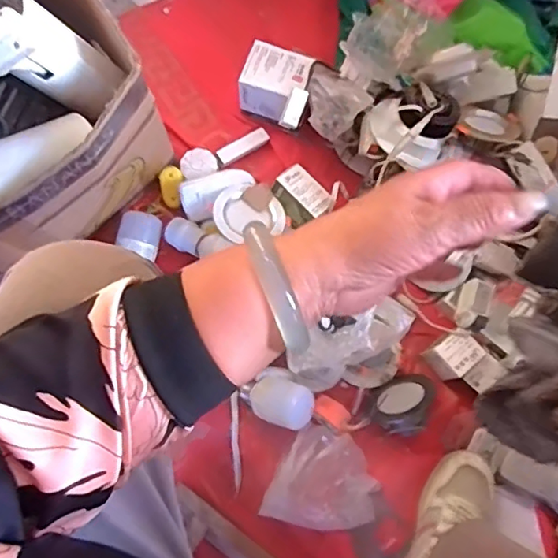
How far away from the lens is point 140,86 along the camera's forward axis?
632 millimetres

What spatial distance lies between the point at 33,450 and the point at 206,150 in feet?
2.098

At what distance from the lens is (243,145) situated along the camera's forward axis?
85.1 cm

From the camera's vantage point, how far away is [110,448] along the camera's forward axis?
0.287 metres

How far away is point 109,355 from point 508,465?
0.653 metres

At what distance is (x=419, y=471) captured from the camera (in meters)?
0.787

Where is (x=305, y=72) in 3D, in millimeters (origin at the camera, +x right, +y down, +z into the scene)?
(37, -287, 795)

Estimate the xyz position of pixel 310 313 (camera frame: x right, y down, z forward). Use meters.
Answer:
(0.016, 0.018, 0.303)

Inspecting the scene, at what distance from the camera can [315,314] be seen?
1.004 feet

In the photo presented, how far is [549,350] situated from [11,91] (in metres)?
0.623

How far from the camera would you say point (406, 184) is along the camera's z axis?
30.2 centimetres

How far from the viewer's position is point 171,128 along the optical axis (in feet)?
2.928

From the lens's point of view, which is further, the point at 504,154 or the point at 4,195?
the point at 504,154

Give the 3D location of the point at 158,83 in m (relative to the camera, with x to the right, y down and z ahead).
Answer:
(-0.189, -0.307, 0.896)

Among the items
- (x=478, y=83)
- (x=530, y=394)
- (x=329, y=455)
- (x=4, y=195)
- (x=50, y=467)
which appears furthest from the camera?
(x=478, y=83)

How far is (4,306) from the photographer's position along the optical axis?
1.235ft

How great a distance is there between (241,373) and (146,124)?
0.479m

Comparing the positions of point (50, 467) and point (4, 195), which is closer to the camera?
point (50, 467)

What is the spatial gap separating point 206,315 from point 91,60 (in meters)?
0.485

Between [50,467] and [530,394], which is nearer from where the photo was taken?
[50,467]

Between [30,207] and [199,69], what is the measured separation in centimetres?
40.9

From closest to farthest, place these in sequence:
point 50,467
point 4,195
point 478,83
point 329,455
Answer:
point 50,467 < point 4,195 < point 329,455 < point 478,83

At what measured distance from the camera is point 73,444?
279 mm
